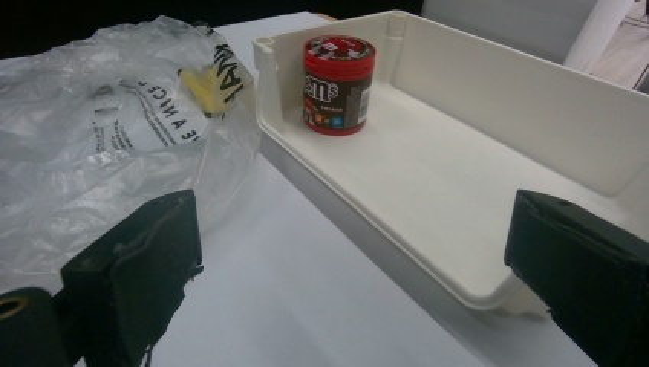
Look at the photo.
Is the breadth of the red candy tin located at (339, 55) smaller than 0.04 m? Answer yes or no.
No.
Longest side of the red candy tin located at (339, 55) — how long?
Probably 0.089 m.
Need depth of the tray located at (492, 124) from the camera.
Depth: 0.327 m.
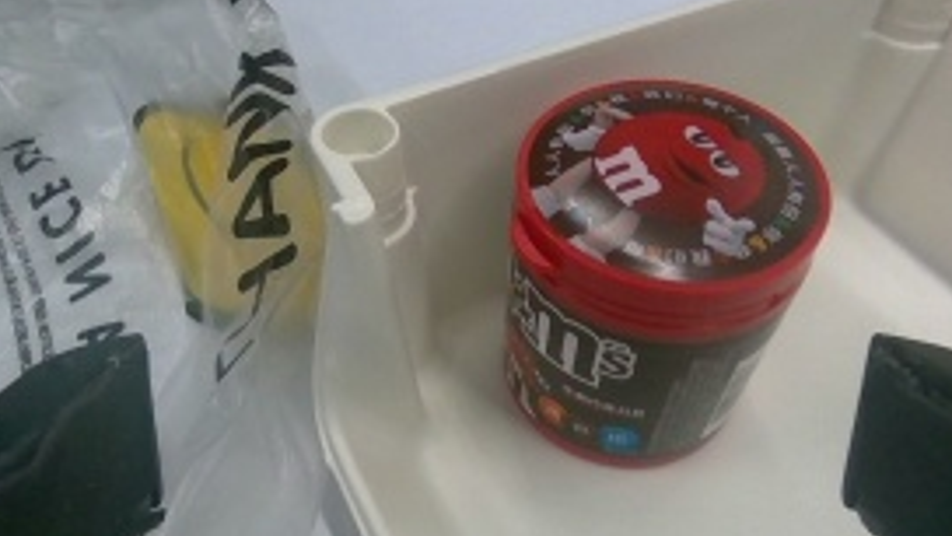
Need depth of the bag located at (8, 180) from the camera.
Depth: 0.255 m.
